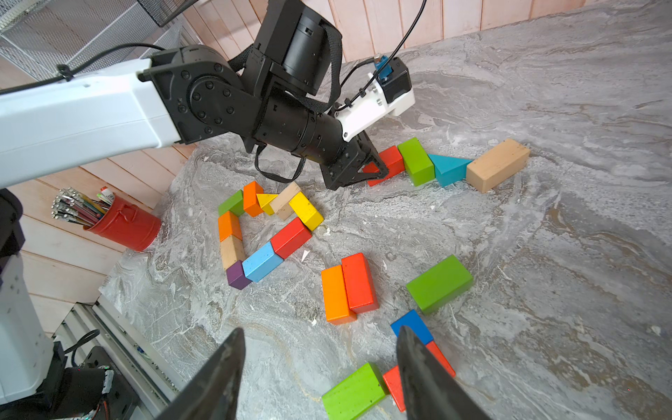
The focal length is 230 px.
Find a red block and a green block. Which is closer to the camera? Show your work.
Red block: at (295, 233), depth ≈ 36.3 cm
Green block: at (446, 279), depth ≈ 24.6 cm
Depths: 24.6 < 36.3
Answer: green block
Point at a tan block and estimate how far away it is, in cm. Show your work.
Pixel: (502, 161)
Opposite edges: (488, 150), (506, 178)
Size in the image = √((506 - 488)² + (178 - 150)²) = 33 px
Physical size ≈ 3.8 cm
Depth = focal length · physical size / size in the image = 230 · 3.8 / 33 = 26.5 cm
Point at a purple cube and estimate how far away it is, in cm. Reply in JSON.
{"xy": [236, 277], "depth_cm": 36.9}
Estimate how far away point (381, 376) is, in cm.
24.9
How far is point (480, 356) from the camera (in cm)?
22.6
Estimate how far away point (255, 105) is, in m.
0.22
